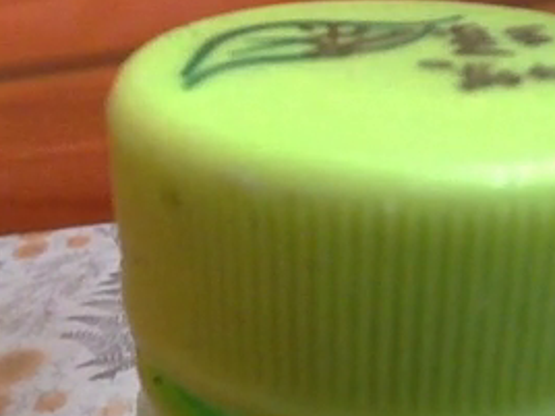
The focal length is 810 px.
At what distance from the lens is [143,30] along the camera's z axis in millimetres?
678

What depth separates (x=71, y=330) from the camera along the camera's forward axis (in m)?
0.543

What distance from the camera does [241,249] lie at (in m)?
0.054

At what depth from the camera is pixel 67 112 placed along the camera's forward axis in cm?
71.4

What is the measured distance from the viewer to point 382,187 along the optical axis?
51 millimetres

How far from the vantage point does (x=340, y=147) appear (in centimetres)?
5.3

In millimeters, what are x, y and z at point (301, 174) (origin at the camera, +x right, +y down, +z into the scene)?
(2, -2, 52)

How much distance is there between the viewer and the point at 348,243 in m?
0.051

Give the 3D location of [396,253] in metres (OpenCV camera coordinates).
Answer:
(0.008, 0.003, 0.051)

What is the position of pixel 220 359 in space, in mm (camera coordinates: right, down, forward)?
(-4, 11, 58)

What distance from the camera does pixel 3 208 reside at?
29.69 inches

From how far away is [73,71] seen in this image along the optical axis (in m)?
0.698
